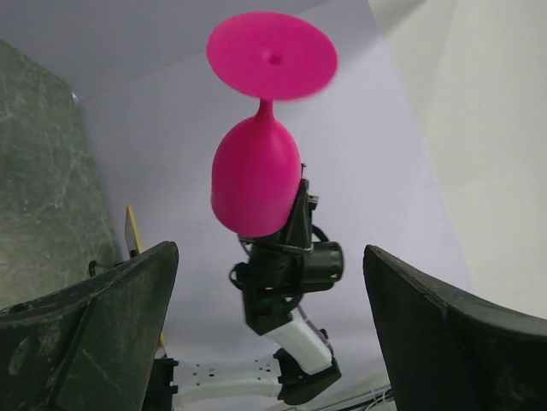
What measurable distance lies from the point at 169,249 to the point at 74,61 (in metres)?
0.918

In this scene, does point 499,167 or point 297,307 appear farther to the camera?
point 499,167

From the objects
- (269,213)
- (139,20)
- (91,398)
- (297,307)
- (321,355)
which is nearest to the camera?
(91,398)

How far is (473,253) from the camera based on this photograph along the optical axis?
906 millimetres

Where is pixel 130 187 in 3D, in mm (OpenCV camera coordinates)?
(-396, -55, 929)

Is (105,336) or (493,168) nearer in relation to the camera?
(105,336)

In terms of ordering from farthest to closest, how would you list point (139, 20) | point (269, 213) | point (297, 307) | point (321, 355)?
1. point (139, 20)
2. point (321, 355)
3. point (297, 307)
4. point (269, 213)

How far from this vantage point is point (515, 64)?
93.6 centimetres

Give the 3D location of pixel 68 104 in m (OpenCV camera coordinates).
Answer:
(-0.544, -0.274, 0.885)

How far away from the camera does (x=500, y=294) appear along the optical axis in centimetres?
89.9

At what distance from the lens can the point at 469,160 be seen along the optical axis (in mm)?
922

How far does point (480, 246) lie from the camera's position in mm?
907

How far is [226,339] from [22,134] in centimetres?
65.6

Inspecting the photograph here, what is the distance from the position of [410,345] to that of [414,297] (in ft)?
0.050

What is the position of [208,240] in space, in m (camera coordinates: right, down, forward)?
(-0.170, 0.087, 0.897)

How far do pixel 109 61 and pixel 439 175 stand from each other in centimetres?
94.3

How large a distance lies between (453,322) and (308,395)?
2.054 feet

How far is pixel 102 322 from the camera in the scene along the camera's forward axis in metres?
0.087

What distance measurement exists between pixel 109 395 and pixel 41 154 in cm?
77.3

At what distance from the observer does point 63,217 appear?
69.8 centimetres

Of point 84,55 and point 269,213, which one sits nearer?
point 269,213

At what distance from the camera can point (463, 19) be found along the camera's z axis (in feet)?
3.105

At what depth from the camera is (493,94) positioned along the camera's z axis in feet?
3.058
